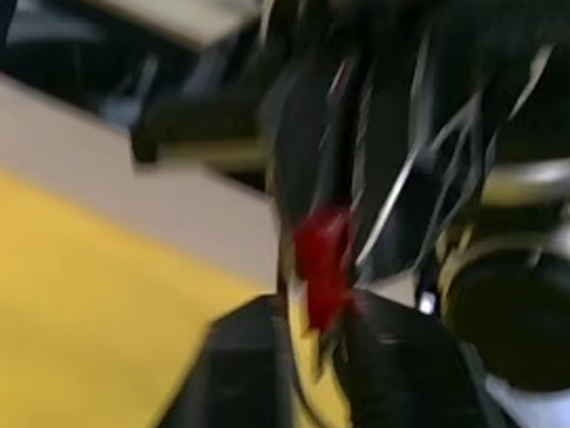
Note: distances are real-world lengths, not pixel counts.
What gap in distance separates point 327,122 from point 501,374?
217 millimetres

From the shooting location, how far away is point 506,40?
15.7 cm

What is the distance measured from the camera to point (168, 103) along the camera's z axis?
188 mm

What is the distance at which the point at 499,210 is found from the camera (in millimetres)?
314

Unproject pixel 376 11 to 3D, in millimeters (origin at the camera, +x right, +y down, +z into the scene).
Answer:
(17, -39, 164)

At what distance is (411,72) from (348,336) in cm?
7.6

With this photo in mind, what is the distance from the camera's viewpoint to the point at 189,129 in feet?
0.604

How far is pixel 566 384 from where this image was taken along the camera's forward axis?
314 mm

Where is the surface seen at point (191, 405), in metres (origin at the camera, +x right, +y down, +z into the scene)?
(-0.008, 0.017, 0.072)

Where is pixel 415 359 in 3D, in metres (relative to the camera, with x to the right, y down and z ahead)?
(0.012, 0.014, 0.078)

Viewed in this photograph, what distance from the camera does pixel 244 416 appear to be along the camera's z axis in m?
0.070

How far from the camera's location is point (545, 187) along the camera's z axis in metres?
0.304

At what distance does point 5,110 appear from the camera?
65.7 cm

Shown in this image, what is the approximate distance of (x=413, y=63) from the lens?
0.151 meters
